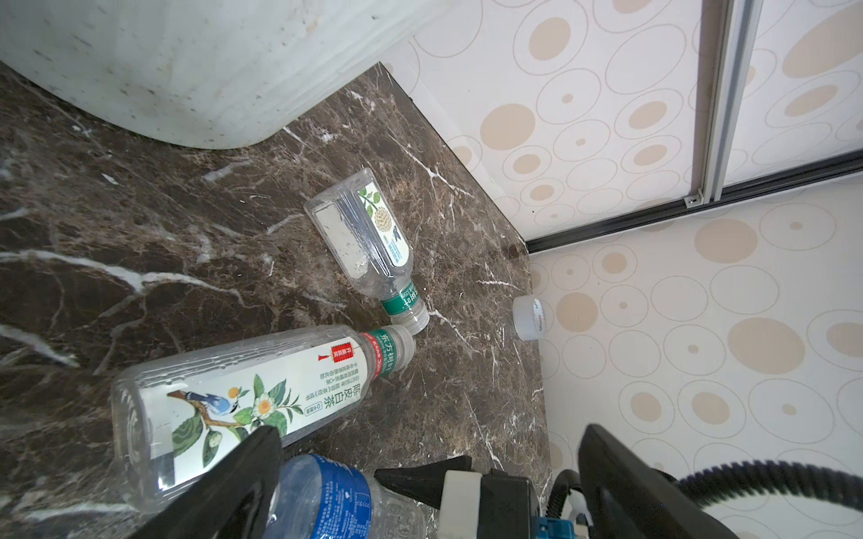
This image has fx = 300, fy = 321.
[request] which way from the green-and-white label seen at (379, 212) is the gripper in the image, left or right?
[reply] right
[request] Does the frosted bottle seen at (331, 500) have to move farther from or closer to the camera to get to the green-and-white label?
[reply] farther
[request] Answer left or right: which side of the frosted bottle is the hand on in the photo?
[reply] right
